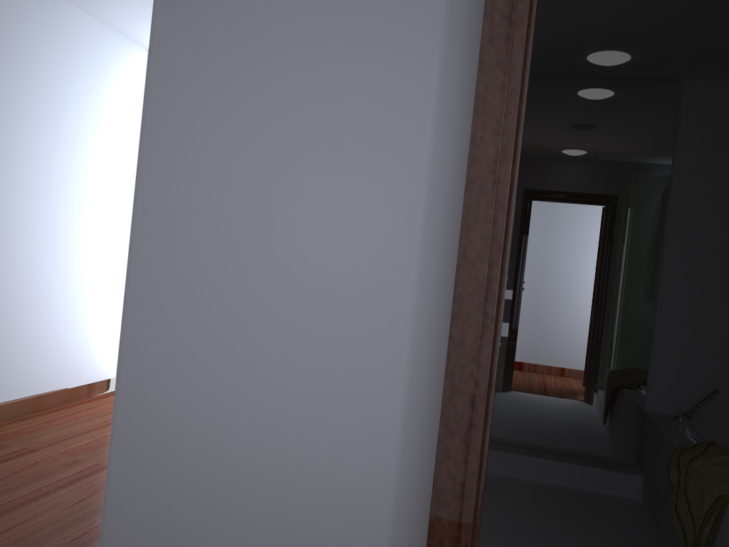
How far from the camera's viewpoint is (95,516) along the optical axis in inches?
98.6

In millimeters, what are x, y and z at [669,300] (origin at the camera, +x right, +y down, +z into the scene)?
(1719, 150, 3557)

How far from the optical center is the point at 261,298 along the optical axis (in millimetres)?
1323

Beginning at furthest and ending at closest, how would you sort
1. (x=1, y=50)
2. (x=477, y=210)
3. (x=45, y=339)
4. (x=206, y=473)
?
(x=45, y=339) > (x=1, y=50) > (x=206, y=473) > (x=477, y=210)

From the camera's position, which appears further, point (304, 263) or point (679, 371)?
point (679, 371)

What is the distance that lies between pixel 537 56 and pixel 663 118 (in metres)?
0.82

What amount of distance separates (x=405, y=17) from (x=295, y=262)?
0.54m

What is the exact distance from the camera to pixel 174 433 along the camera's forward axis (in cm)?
137

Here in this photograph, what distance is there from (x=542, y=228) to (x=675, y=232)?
0.72m

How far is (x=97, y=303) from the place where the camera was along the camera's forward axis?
14.1ft

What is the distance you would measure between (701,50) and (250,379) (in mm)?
2893

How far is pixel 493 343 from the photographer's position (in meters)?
1.19

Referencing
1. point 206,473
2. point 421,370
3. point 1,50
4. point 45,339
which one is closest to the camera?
point 421,370

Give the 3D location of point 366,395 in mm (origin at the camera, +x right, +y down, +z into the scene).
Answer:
(5, 245, 1265)

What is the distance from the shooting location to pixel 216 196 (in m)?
1.35

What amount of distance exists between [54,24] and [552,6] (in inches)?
109

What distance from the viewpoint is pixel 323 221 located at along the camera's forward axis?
129cm

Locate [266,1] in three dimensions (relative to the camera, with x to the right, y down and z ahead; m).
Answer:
(-0.21, -0.57, 1.33)

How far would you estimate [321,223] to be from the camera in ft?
4.24

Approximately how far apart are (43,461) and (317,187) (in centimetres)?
251

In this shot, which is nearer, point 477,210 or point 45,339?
point 477,210

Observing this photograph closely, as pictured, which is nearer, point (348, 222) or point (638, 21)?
point (348, 222)

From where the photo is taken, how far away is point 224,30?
1.35 metres
